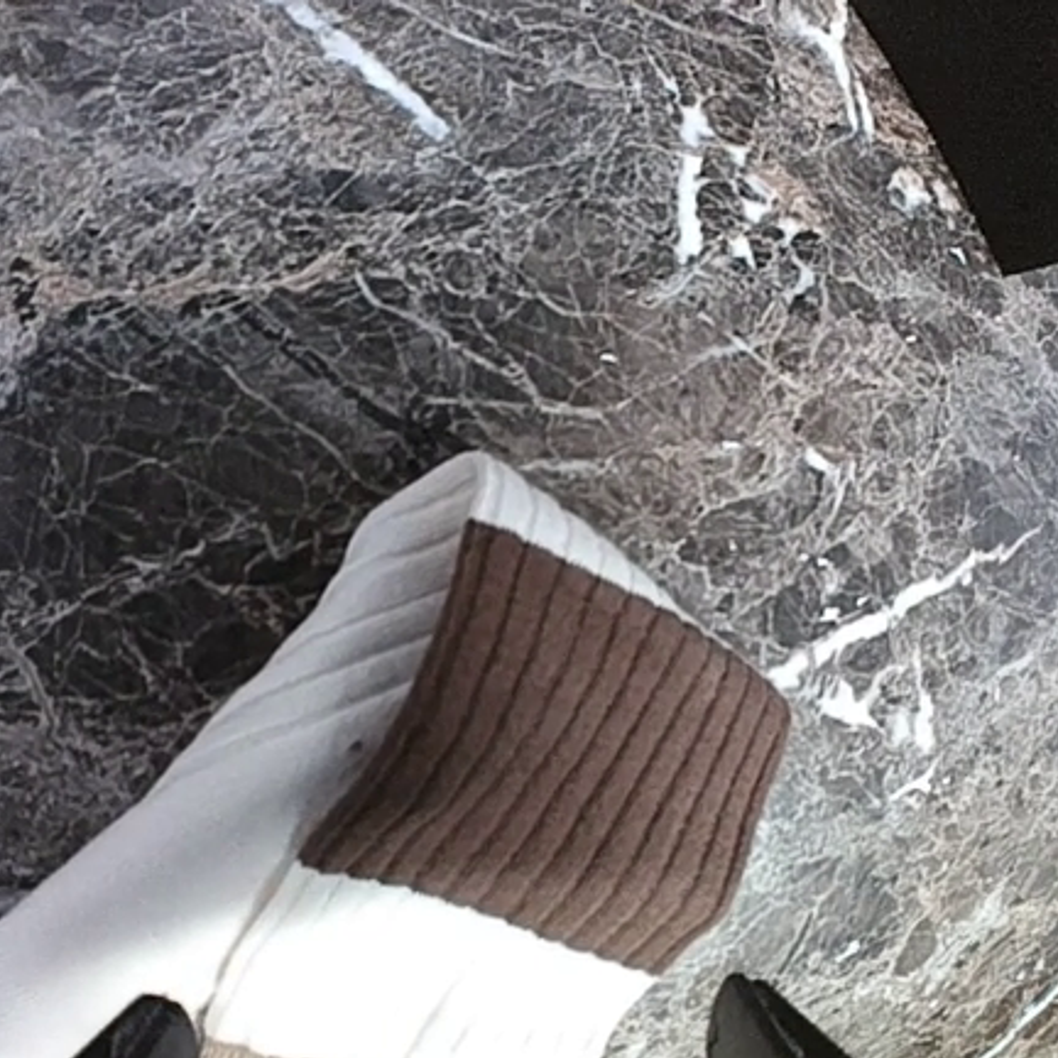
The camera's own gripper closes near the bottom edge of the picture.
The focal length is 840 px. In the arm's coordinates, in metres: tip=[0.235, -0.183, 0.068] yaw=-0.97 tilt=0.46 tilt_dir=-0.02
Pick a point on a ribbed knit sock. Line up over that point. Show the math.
Ribbed knit sock: pixel (513, 765)
Where the gripper would land: (376, 896)
Error right in the picture: about 0.022 m
Error up in the picture: about 0.023 m
Picture right, in the arm's axes = (cos(yaw), sin(yaw)) = (cos(-0.97), sin(-0.97)) = (0.565, -0.825)
Picture up, in the arm's axes = (-sin(yaw), cos(yaw)) = (0.825, 0.565)
Move = error right * picture right + error up * picture up = 0.022 * (0.565, -0.825) + 0.023 * (0.825, 0.565) = (0.031, -0.005) m
Target = tip + move = (0.235, -0.183) + (0.031, -0.005) = (0.266, -0.188) m
Distance to move = sqrt(0.031^2 + (-0.005)^2) = 0.031 m
Lined up already (within 0.02 m)? 0.031 >= 0.02, so no
